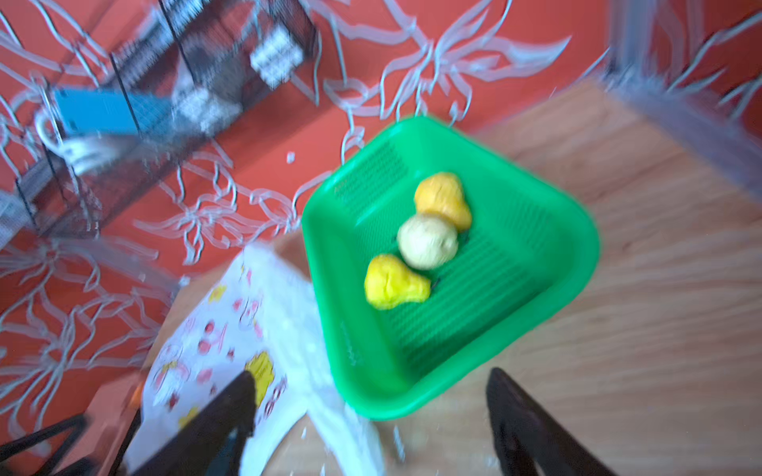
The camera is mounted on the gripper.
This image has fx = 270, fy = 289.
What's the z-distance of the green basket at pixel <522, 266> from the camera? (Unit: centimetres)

Roughly 31.2 centimetres

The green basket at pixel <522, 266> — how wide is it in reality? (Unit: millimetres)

Roughly 266 millimetres

